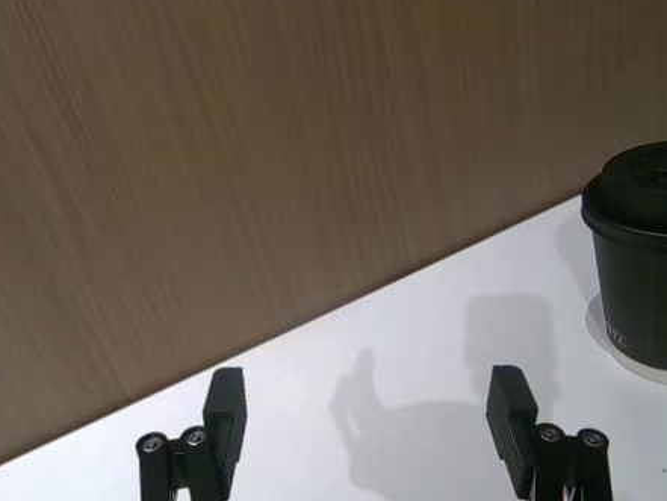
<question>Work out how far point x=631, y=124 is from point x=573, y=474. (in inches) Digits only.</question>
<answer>17.2</answer>
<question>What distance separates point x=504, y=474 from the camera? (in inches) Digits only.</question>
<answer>10.7</answer>
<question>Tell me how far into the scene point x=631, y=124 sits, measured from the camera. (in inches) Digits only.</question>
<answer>19.6</answer>
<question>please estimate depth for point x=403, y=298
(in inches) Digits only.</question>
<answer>16.3</answer>
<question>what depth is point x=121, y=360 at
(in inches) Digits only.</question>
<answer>14.6</answer>
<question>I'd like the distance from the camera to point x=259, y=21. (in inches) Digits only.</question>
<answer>13.1</answer>
